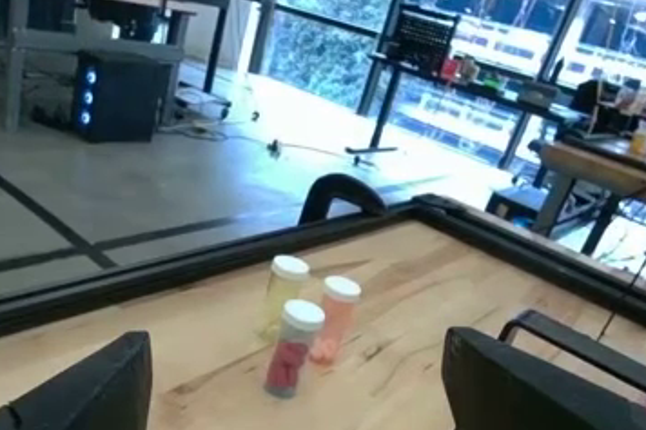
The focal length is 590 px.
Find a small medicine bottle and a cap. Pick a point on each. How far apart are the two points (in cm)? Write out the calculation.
Small medicine bottle: pixel (340, 287), depth ~ 42.5 cm
Cap: pixel (303, 314), depth ~ 36.7 cm
Gap across the image ~ 3.5 cm
Depth gap = 42.5 - 36.7 = 5.8 cm
Total distance = sqrt(gap across the image**2 + depth gap**2) = sqrt(3.5**2 + 5.8**2) = 6.8 cm
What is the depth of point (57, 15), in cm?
315.5
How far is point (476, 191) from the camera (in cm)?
370.6
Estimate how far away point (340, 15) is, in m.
4.33
